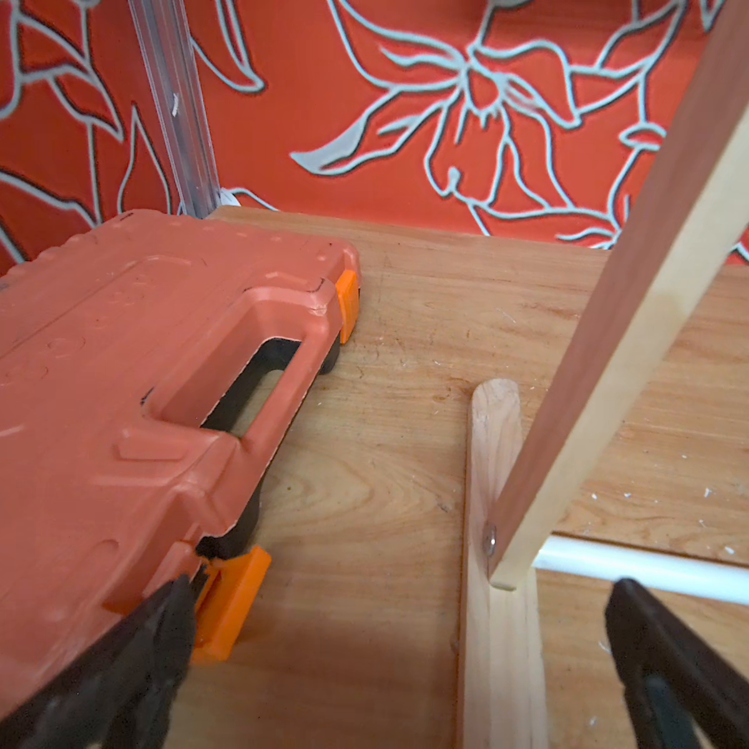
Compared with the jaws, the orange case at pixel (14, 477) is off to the left.
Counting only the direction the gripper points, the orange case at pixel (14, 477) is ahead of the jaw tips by 5 cm.
